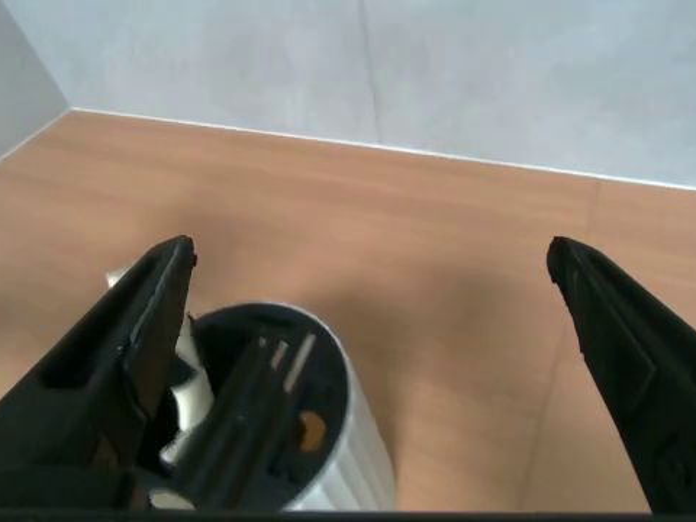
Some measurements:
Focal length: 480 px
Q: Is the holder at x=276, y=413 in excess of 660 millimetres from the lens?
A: no
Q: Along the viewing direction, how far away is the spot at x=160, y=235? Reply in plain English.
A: Roughly 721 millimetres from the viewpoint.
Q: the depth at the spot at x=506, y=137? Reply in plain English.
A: I'd estimate 648 millimetres.
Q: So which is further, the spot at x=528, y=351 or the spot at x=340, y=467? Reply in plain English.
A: The spot at x=528, y=351 is further away.
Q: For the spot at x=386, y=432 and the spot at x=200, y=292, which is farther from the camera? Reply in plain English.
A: The spot at x=200, y=292 is the more distant one.
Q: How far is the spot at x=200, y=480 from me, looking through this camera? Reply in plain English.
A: Depth: 248 millimetres.
